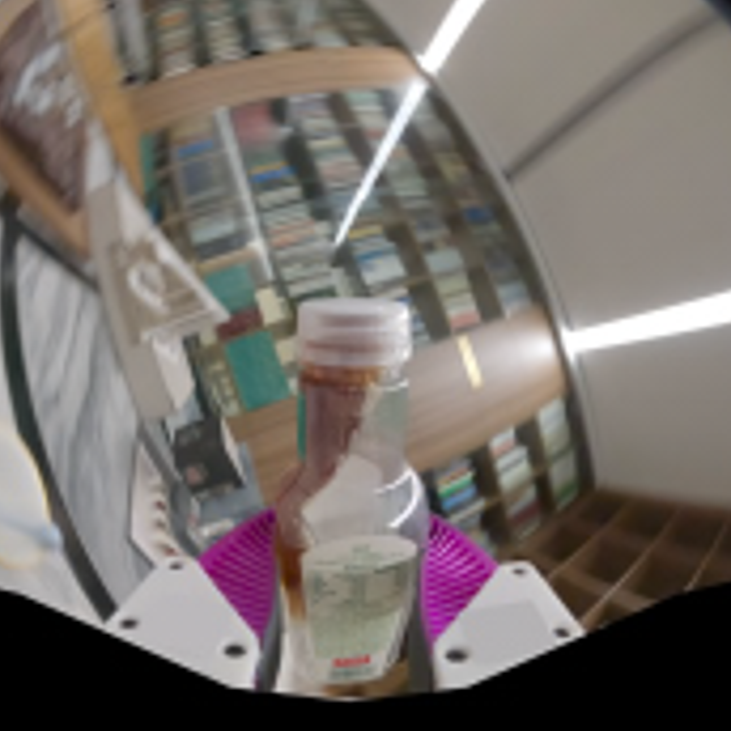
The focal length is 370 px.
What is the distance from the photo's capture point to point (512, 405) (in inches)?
101.48

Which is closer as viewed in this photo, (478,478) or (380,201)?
(380,201)

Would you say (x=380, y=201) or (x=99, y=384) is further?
(x=380, y=201)

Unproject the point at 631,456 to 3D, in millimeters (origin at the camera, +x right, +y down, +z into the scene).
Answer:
(2219, 754, 2420)

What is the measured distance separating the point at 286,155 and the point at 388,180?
787 millimetres

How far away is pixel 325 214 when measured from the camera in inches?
94.12

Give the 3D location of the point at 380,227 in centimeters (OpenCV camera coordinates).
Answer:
(11.1, -96.8, 248.5)

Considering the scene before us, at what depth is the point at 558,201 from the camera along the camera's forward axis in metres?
2.41

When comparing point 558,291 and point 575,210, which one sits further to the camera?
point 558,291

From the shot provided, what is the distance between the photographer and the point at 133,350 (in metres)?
0.66

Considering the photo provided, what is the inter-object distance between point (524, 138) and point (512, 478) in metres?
2.69

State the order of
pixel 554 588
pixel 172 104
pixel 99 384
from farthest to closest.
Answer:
1. pixel 172 104
2. pixel 554 588
3. pixel 99 384

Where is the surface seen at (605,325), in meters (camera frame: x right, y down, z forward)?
(1.858, -0.308, 2.417)

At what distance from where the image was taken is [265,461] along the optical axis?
2.08 m

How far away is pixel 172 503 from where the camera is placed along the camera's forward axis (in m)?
0.58

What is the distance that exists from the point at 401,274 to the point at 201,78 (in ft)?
8.26

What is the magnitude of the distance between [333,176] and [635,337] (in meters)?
2.50

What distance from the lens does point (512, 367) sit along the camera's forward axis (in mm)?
2615

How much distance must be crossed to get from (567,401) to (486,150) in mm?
2286

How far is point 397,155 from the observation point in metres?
2.61

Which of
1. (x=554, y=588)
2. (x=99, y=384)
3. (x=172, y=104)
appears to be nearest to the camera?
(x=99, y=384)

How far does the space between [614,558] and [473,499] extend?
1.29 meters

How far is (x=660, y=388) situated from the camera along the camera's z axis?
204.2cm
